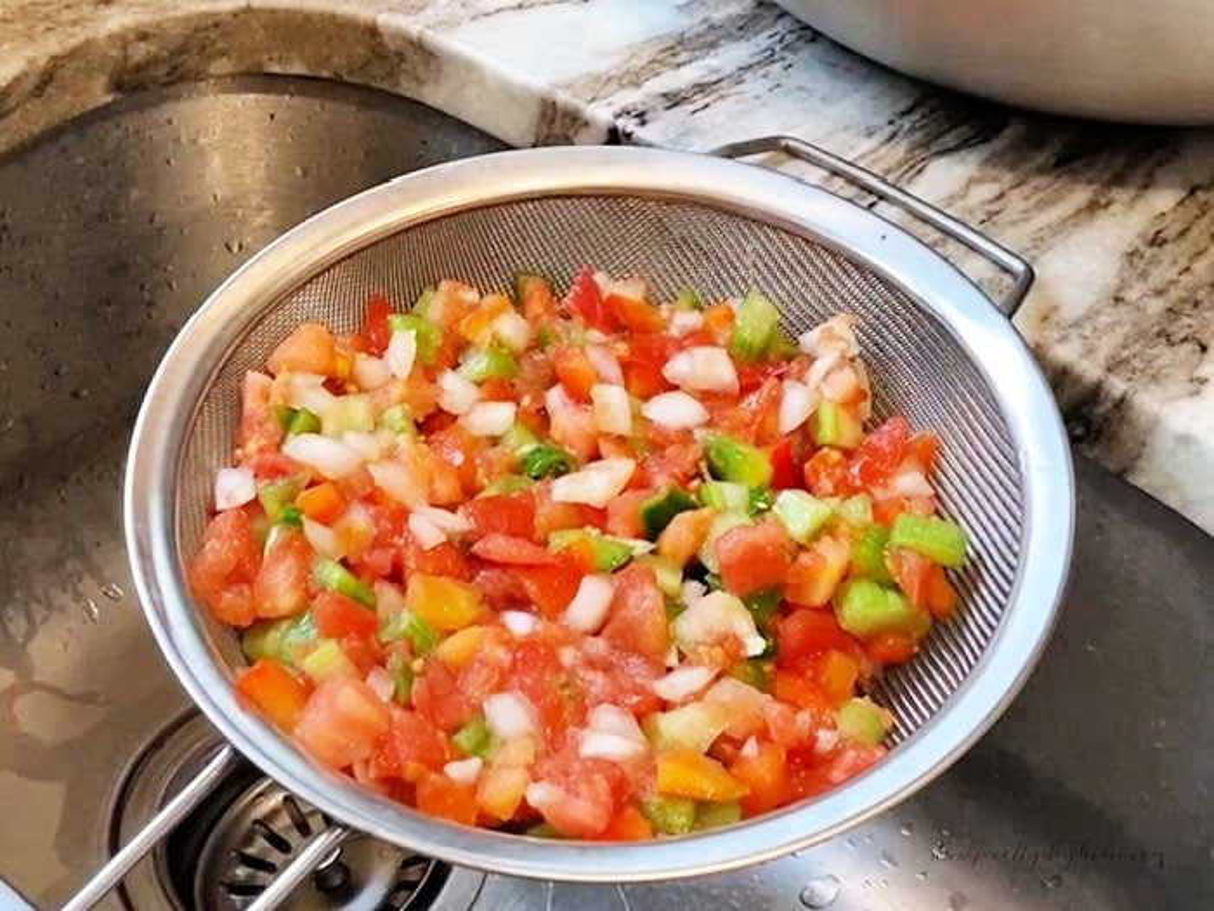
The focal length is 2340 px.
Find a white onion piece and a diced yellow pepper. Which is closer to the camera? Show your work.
White onion piece: pixel (593, 483), depth ≈ 57.7 cm
Diced yellow pepper: pixel (696, 776), depth ≈ 52.5 cm
Compare the depths: 52.5 < 57.7
Closer: diced yellow pepper
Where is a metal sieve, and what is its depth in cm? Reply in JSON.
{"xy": [673, 250], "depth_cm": 63.1}
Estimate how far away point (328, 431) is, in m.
0.599
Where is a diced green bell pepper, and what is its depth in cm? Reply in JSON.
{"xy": [878, 611], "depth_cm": 55.5}
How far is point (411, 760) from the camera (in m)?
0.529
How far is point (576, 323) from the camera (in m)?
0.625
